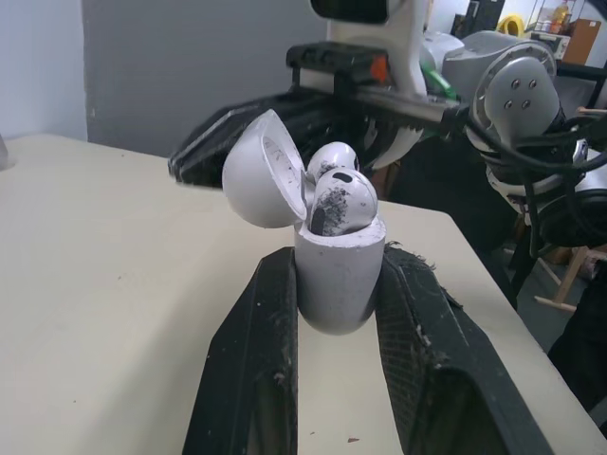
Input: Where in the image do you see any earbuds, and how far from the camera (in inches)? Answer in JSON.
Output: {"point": [340, 202], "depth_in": 3}
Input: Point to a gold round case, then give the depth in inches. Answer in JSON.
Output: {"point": null, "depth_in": null}
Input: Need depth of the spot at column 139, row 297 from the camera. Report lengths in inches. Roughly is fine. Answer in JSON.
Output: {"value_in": 12}
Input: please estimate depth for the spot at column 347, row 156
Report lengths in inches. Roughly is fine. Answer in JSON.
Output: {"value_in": 4}
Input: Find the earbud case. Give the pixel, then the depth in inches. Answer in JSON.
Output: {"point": [337, 280], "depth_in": 3}
